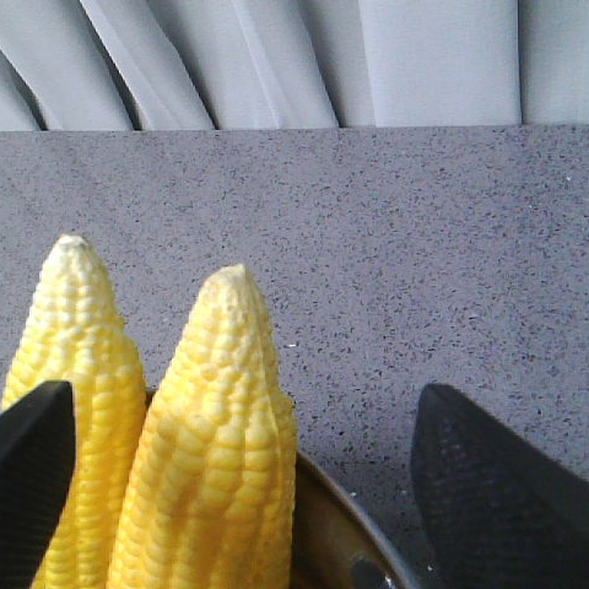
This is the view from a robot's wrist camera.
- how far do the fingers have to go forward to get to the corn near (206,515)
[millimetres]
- 8 millimeters
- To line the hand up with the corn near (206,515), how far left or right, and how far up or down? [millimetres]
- Left by 9 millimeters, then down by 29 millimeters
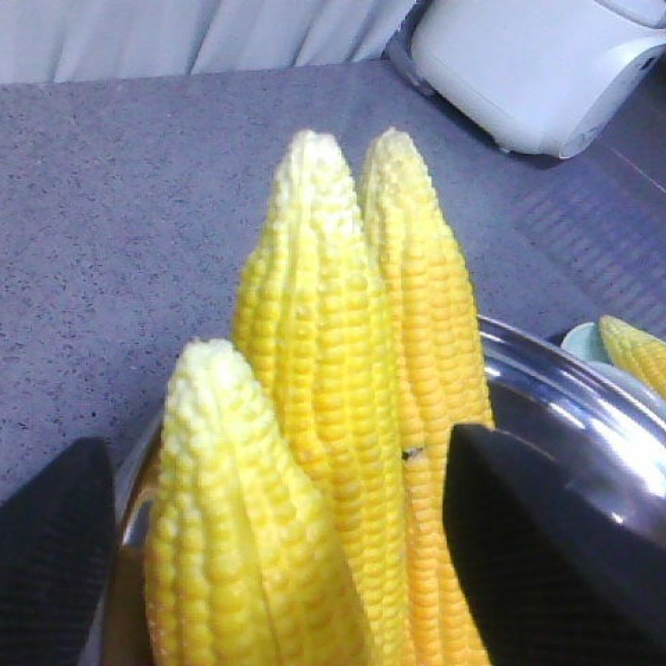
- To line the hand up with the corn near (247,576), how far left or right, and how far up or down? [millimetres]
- Left by 5 millimeters, then down by 22 millimeters
